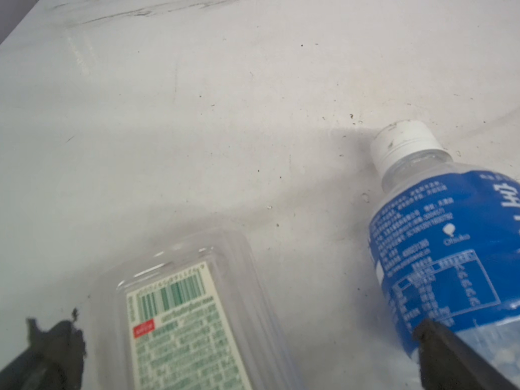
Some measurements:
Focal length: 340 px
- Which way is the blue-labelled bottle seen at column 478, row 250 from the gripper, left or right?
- right
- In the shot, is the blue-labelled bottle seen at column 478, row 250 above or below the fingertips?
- above
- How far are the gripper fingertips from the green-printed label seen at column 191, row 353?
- 0.017 metres
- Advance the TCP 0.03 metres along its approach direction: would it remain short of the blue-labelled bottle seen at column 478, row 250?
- no
